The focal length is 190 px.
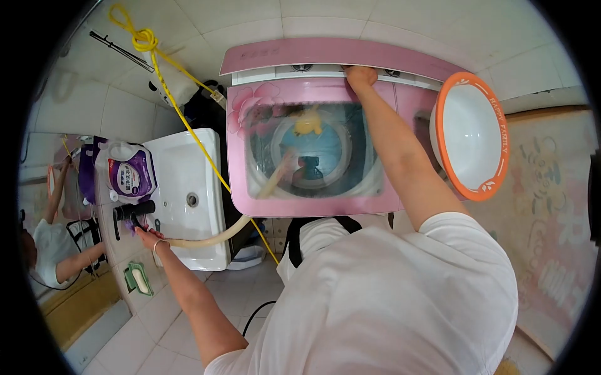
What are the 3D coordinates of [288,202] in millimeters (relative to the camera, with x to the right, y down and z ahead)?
(-61, 12, 509)

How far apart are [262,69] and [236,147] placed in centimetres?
22.3

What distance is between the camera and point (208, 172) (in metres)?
0.548

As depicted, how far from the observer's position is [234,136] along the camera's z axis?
17.52 inches

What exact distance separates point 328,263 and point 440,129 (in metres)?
0.377

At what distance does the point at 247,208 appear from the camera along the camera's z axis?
18.93 inches

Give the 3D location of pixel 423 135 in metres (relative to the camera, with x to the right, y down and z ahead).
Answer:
(0.331, -0.184, 0.476)

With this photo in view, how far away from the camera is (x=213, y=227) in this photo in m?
0.568

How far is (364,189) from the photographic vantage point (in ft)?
1.801

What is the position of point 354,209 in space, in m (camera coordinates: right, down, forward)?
(0.115, 0.031, 0.505)

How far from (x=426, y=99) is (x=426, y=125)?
8.2cm

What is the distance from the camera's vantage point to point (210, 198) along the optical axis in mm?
561

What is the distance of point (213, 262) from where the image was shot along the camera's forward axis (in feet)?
1.898

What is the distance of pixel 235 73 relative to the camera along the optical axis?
406 mm

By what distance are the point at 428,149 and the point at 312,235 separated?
1.357 ft

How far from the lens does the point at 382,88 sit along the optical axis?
0.445 meters
